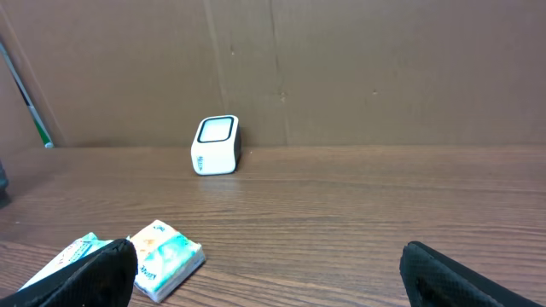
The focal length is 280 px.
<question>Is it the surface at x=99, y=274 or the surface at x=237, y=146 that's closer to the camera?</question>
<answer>the surface at x=99, y=274</answer>
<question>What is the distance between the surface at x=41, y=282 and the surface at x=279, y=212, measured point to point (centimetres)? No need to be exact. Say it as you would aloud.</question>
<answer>thirty-eight centimetres</answer>
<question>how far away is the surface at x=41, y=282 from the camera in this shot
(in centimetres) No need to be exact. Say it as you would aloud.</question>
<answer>six centimetres</answer>
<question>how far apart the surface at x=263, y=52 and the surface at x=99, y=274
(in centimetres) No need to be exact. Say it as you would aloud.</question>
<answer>fifty-seven centimetres</answer>
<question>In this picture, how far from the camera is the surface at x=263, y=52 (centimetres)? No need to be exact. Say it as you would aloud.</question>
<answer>fifty-nine centimetres</answer>
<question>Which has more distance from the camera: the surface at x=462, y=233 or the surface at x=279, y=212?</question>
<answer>the surface at x=279, y=212</answer>
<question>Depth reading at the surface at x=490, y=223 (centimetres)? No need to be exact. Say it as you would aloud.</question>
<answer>thirty-five centimetres</answer>
